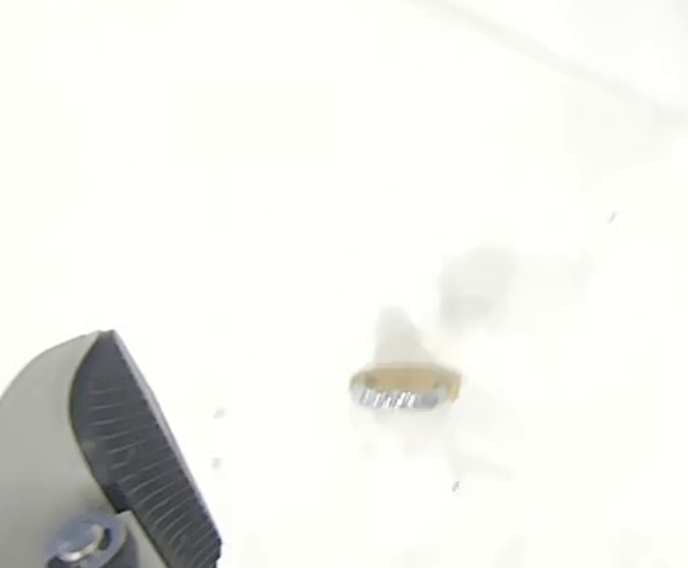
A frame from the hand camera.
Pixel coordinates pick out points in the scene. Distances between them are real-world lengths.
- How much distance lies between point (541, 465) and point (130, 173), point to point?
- Approximately 228 millimetres
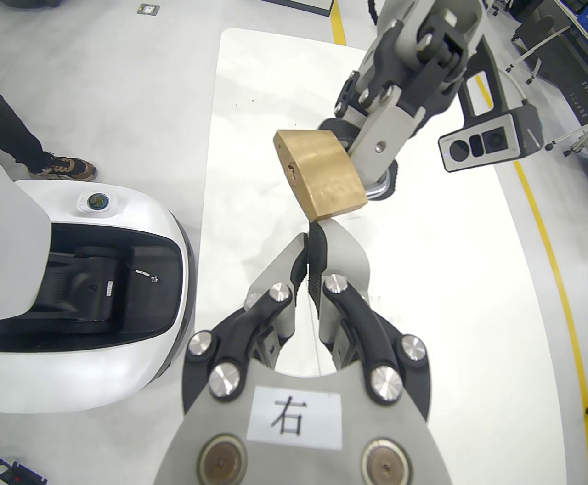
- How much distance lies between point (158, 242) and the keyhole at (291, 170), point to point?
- Approximately 723 millimetres
